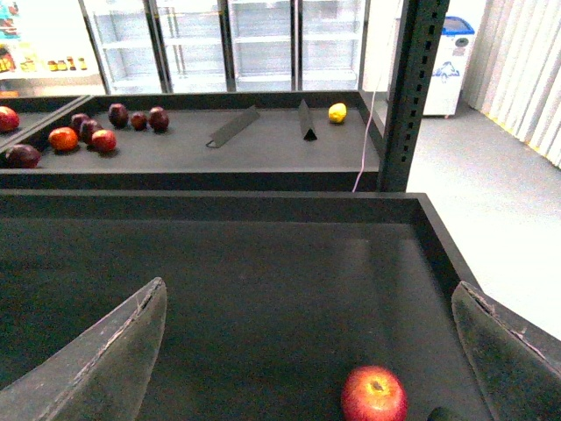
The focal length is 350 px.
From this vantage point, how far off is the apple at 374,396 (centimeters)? 41 cm
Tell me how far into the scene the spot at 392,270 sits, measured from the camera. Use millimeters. 685 mm
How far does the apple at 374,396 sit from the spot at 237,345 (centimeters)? 23 cm
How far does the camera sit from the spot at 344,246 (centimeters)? 75 cm
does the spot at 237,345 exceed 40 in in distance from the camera no
